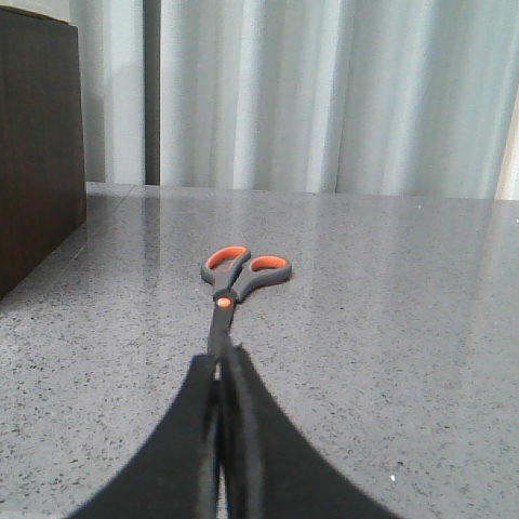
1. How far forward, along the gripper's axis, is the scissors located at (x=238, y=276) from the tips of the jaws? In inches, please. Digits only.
12.8
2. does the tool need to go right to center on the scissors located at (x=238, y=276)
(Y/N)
Y
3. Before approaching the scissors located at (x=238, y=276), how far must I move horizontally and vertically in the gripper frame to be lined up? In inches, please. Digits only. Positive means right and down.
0.7, 4.5
